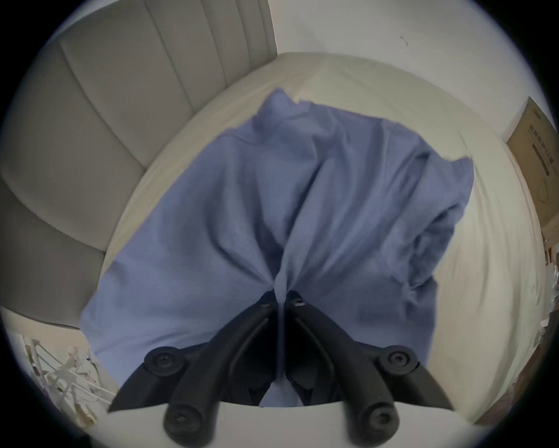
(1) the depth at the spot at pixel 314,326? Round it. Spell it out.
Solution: three inches
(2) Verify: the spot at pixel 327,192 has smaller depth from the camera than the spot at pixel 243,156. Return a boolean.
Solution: true
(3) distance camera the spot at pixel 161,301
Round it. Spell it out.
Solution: five inches
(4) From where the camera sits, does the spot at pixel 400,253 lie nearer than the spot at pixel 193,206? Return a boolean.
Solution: true
